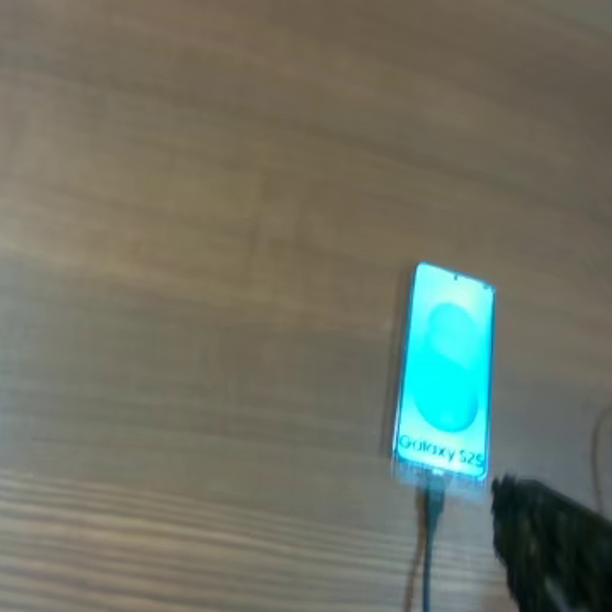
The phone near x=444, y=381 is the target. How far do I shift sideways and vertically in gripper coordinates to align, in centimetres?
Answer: The gripper should go 13.6 cm to the right and 14.5 cm down.
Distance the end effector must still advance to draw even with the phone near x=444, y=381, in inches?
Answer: 10.0 in ahead.
